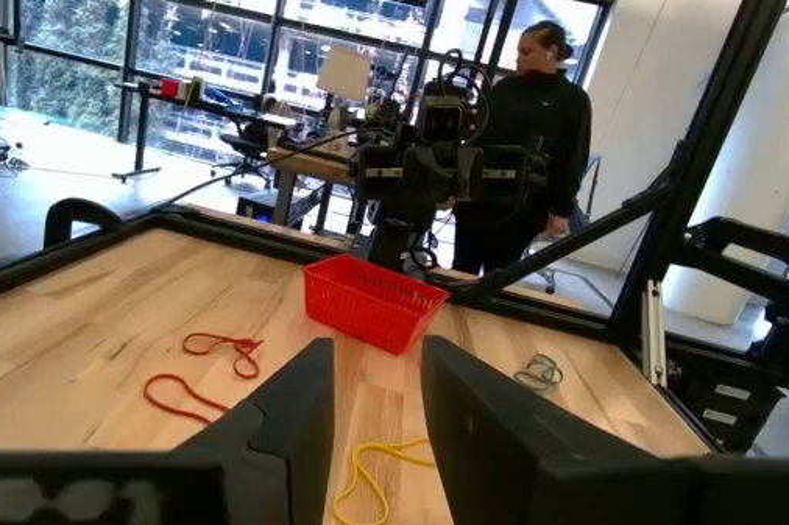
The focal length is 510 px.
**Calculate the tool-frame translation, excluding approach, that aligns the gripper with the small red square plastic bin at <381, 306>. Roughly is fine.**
You'd move 4 cm to the right and 17 cm down.

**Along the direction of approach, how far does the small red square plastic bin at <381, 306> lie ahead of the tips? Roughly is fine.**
40 cm or so.

